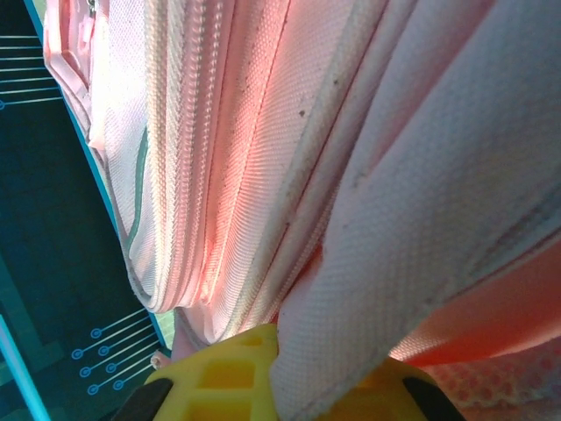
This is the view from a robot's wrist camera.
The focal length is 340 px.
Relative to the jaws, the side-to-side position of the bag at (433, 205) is 1.9 cm to the right.
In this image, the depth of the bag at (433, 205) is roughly 4.6 cm.
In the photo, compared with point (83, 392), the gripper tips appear higher.
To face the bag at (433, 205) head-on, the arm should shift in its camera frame up.
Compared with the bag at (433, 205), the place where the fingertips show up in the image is lower.
